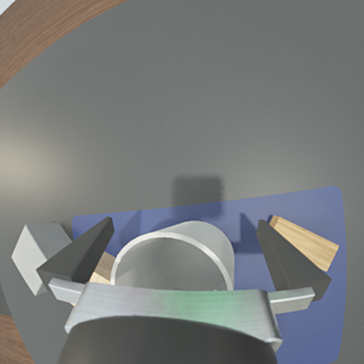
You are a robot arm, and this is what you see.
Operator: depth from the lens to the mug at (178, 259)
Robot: I'd estimate 21.8 cm.
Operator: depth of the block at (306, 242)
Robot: I'd estimate 16.4 cm.
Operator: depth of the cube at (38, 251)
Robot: I'd estimate 19.7 cm.
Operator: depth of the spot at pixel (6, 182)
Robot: I'd estimate 31.1 cm.
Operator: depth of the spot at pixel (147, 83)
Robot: I'd estimate 25.6 cm.
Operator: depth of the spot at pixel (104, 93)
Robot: I'd estimate 27.1 cm.
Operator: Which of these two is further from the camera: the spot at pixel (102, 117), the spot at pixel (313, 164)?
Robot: The spot at pixel (102, 117), I'd say.
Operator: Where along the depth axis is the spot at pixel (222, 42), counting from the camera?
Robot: 23.9 cm or so.
